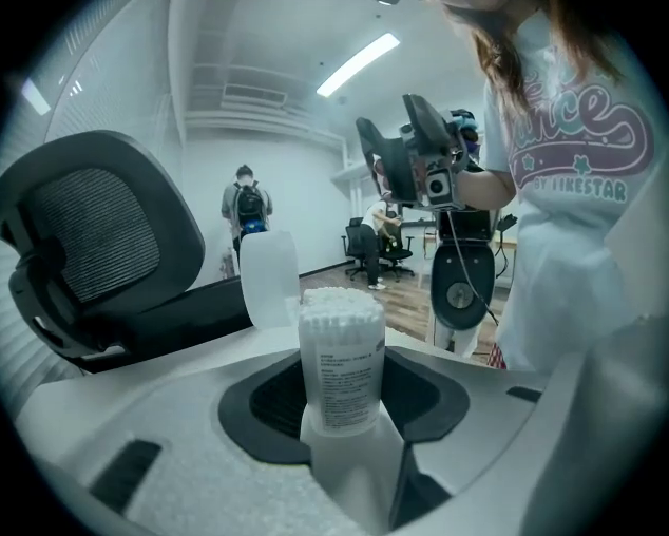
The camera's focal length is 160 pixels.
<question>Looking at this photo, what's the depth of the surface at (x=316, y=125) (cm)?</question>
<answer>228.3</answer>
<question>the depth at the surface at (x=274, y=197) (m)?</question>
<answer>2.492</answer>
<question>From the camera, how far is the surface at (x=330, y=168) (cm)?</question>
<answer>309.1</answer>
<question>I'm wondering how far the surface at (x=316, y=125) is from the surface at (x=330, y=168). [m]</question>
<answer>0.946</answer>
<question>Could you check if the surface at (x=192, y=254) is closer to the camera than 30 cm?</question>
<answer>Yes.</answer>
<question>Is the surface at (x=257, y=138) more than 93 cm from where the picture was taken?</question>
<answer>Yes.</answer>
